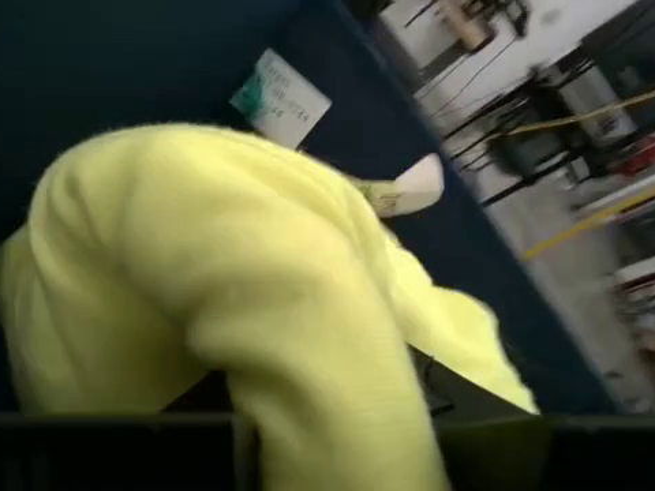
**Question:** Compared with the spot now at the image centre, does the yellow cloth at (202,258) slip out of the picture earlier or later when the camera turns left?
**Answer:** Later.

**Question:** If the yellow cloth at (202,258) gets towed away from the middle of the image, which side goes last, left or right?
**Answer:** Right.

